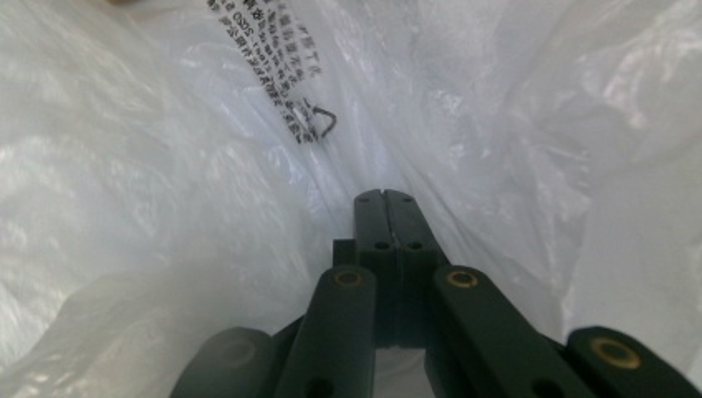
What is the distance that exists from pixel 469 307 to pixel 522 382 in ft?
0.054

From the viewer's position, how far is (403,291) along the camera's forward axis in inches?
3.16

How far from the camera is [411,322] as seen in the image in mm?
80

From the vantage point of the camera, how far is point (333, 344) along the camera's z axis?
2.16 inches

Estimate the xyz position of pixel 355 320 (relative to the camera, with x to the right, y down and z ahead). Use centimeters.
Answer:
(0.1, 2.0, 6.0)

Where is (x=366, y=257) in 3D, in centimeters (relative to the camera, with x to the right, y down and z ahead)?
(0.4, 1.3, 8.0)

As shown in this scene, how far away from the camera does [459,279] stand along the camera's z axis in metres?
0.072

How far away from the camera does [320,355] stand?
0.172ft

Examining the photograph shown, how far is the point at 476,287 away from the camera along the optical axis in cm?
6.8

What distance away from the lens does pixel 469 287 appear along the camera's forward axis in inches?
2.68

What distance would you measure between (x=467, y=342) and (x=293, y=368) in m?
0.027

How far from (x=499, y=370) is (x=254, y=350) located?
0.118ft

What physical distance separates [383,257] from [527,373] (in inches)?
1.49

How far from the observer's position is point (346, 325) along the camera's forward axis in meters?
0.059

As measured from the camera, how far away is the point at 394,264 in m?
0.081

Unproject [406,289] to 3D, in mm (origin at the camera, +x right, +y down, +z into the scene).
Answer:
(12, 20, 80)
